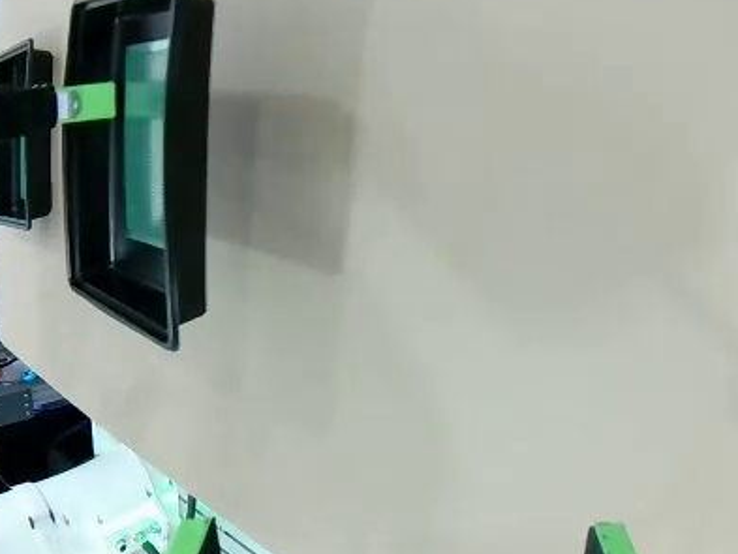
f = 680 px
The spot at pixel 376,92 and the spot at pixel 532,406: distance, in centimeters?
That's roughly 17.1 centimeters.

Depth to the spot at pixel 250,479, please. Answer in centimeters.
44.9 centimeters or so.

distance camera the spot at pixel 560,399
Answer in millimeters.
About 283 millimeters from the camera.

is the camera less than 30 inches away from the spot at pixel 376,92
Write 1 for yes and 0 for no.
1

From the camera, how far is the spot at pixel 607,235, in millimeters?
Around 260 millimeters.

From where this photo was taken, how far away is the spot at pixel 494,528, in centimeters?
31.4 centimeters, roughly.

